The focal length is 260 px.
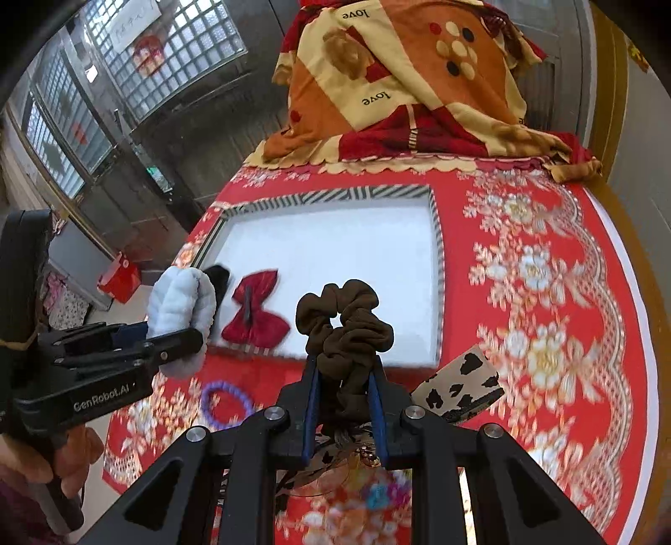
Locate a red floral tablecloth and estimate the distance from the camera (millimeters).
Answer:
(545, 294), 218 millimeters

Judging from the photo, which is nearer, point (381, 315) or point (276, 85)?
point (381, 315)

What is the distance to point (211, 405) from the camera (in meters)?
0.250

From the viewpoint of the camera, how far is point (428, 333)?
233mm

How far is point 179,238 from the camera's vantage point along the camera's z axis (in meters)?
1.241

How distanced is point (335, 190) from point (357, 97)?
0.285m

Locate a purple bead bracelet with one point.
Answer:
(224,403)

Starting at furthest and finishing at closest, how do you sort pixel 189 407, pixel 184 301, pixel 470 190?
pixel 470 190 → pixel 189 407 → pixel 184 301

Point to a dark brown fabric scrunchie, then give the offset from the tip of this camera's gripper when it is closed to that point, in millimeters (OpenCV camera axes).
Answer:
(344, 323), offset (2, -24, -7)

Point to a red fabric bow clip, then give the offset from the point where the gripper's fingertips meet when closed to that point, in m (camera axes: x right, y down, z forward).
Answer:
(256,310), offset (-0.094, -0.021, 0.155)

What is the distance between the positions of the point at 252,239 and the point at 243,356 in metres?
0.189

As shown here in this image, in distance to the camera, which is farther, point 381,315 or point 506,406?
point 381,315

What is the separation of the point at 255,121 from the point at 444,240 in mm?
750

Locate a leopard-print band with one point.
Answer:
(459, 384)

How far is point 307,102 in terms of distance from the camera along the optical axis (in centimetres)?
43.6

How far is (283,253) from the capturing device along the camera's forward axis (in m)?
0.339

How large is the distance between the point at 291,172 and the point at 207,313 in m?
0.394

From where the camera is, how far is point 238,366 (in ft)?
0.882

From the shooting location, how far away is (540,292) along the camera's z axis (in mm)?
221

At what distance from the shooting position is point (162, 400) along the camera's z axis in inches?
10.61

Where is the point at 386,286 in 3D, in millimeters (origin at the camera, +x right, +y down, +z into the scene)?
(52, -12, 272)

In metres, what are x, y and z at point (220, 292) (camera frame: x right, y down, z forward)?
(-0.157, -0.007, 0.322)
